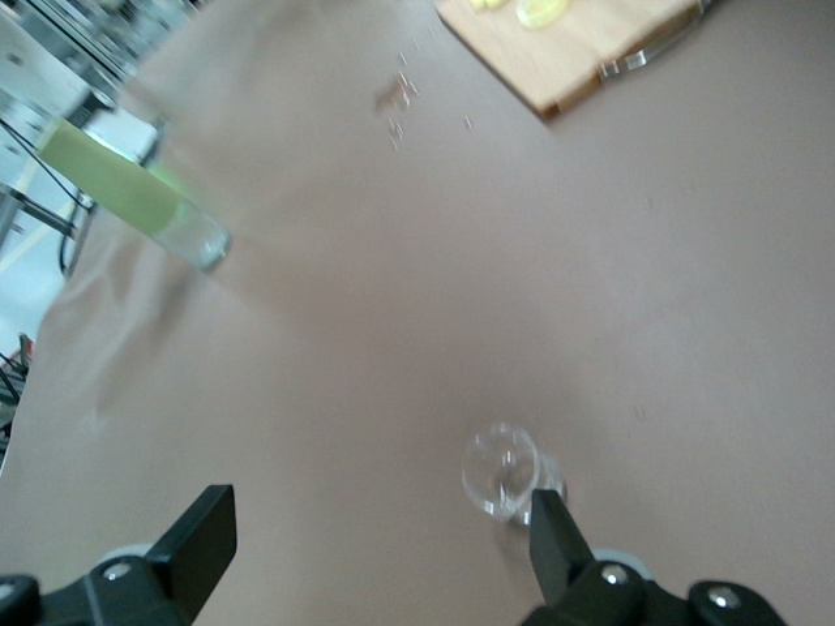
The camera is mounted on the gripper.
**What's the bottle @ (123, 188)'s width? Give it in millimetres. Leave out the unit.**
66

